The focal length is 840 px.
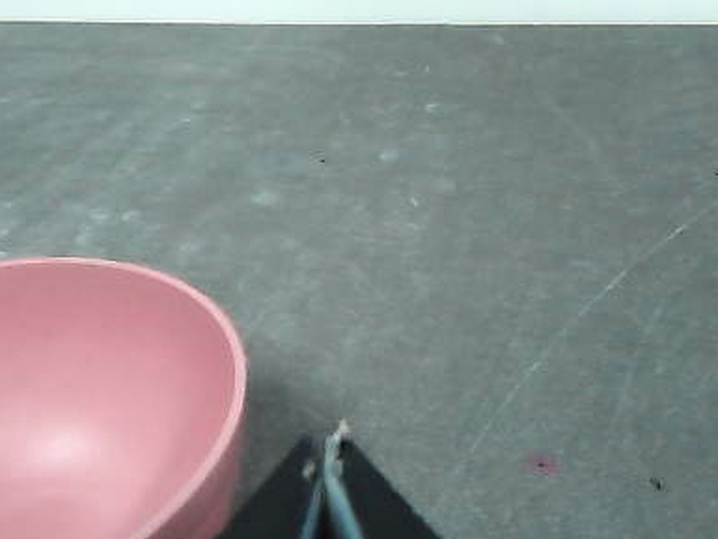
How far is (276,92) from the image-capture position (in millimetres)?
626

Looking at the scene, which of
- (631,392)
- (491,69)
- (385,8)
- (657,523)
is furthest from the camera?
(385,8)

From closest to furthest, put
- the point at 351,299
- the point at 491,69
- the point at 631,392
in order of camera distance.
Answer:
the point at 631,392
the point at 351,299
the point at 491,69

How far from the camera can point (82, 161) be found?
532 mm

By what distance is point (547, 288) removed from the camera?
0.39 m

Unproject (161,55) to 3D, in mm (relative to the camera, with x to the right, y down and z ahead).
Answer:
(-168, -182, 714)

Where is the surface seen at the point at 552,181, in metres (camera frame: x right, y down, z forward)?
(0.110, -0.050, 0.484)

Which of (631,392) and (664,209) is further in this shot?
(664,209)

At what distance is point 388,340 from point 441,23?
477mm

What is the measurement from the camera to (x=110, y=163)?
0.53 m

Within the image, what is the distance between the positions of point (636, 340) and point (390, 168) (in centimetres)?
20.1

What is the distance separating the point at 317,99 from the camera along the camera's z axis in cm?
61.2

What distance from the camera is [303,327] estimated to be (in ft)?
1.22

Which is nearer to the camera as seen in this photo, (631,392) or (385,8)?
(631,392)

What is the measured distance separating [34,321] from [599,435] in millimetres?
204

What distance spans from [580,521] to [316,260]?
193 millimetres

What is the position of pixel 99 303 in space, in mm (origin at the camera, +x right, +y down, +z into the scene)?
(-87, 11, 279)

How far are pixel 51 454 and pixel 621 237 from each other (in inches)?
11.38

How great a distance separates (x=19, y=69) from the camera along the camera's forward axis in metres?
0.69

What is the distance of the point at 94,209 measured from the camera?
0.47m

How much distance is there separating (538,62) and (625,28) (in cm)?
11.3

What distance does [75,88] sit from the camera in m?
0.65

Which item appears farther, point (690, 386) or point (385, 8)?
point (385, 8)
